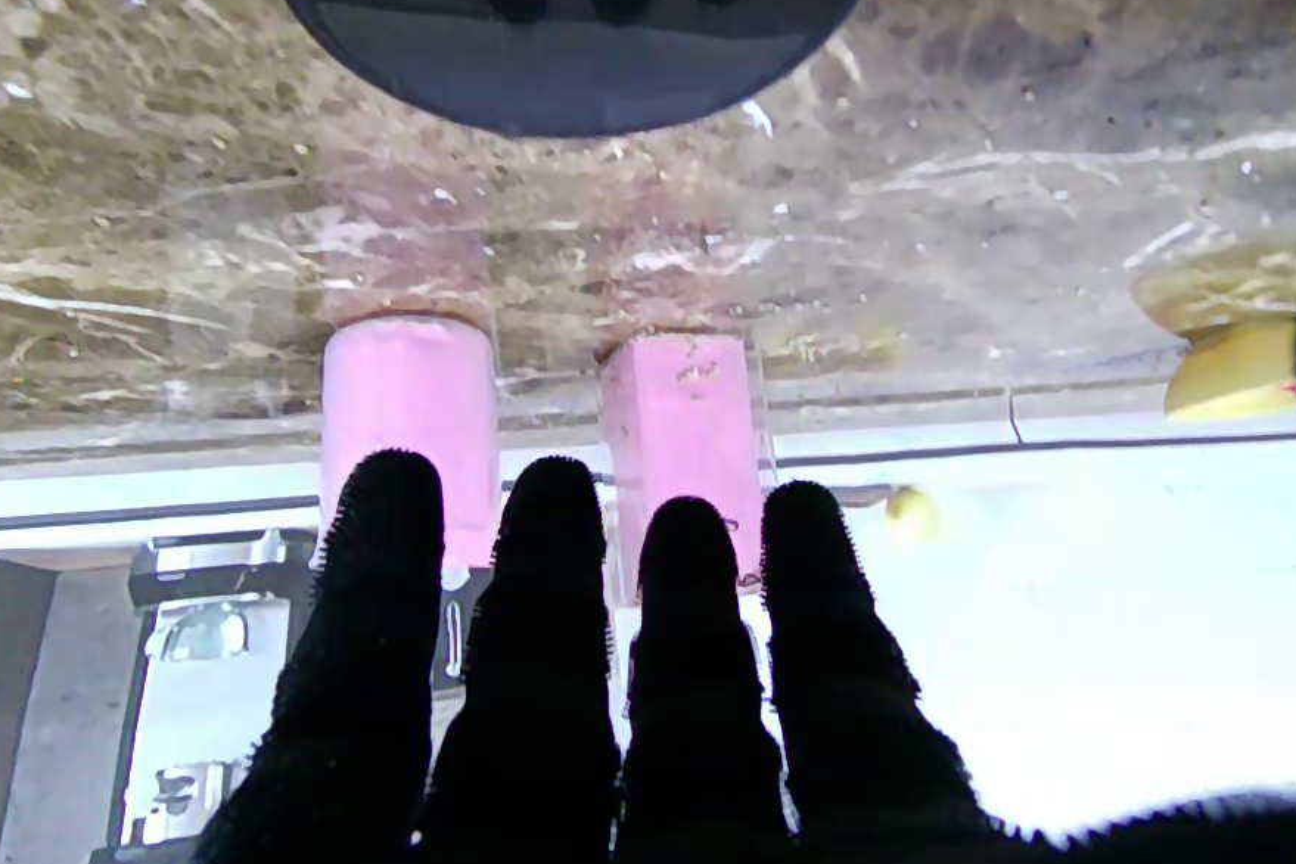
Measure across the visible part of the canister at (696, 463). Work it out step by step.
Real span ≈ 6.0 cm
Opposite edges: (612, 472), (759, 458)
Span in the image = √((759 - 612)² + (472 - 458)²) = 148 px
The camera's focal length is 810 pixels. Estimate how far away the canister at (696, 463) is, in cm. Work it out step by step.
Distance from the camera = focal length · real span / span in the image = 810 · 6.0 / 148 = 32.8 cm
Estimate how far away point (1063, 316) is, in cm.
36.4
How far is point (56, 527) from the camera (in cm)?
47.1
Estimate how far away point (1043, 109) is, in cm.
19.0
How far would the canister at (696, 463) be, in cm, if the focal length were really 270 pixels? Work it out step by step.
Distance from the camera = focal length · real span / span in the image = 270 · 6.0 / 148 = 10.9 cm
